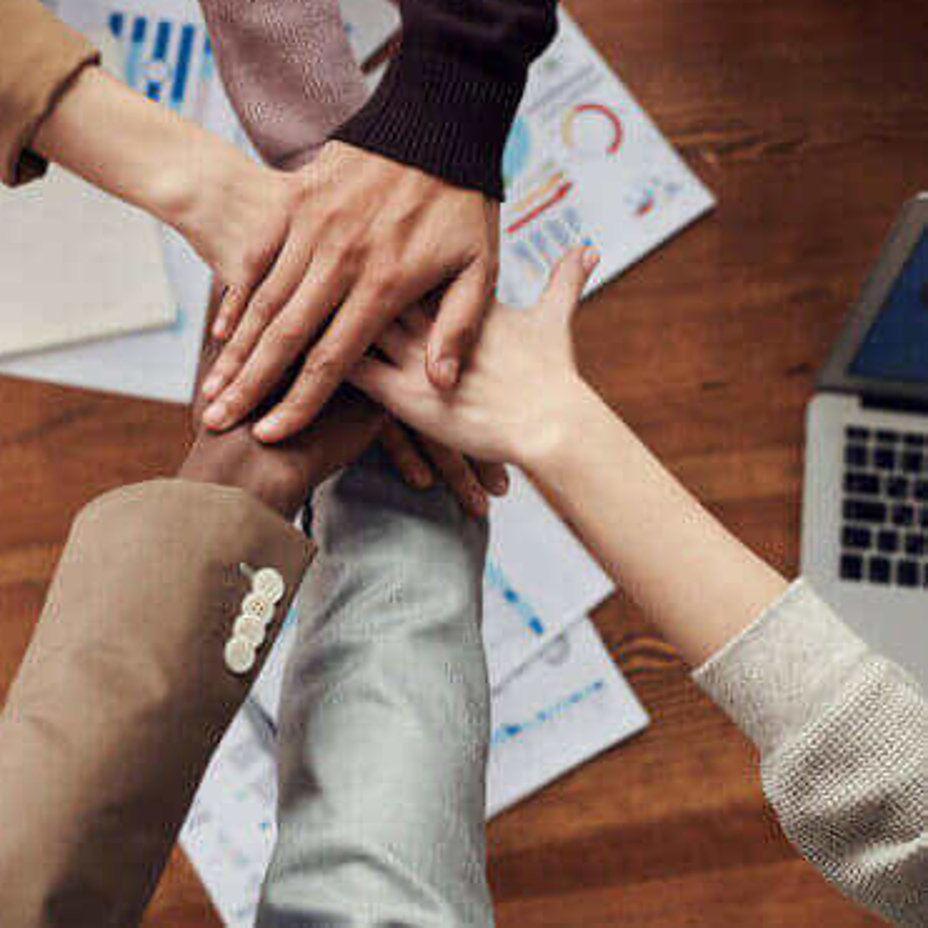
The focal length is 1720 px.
Operator: What is the depth value of point column 121, row 378? Write numbers in words.
Robot: One hundred twenty-two centimetres.
Operator: How far is it from the document with colorful graphs at column 586, row 173 over to the ribbed knit cuff at column 438, row 121? Write numbers in words.
Robot: Twenty-two centimetres.
Operator: Guess how far the ribbed knit cuff at column 438, row 121 is from the lens. Write numbers in words.
Robot: One hundred seven centimetres.
Operator: Work out how far the blank notebook page at column 41, row 258 is from the camera's viewpoint. Write numbers in words.
Robot: One hundred twenty-one centimetres.
Operator: What distance separates point column 271, row 288 from the camera? Write numbers in words.
Robot: One hundred eight centimetres.
Operator: Quick one: depth of the document with colorful graphs at column 586, row 173? Write numbers in words.
Robot: One hundred twenty-six centimetres.
